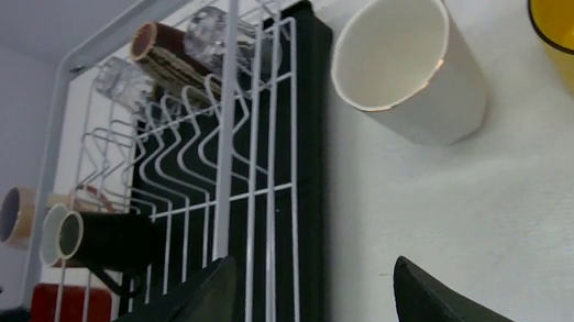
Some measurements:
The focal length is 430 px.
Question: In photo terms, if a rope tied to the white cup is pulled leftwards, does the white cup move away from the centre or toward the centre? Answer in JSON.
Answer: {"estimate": "toward the centre"}

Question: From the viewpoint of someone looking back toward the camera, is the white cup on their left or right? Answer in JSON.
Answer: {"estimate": "left"}

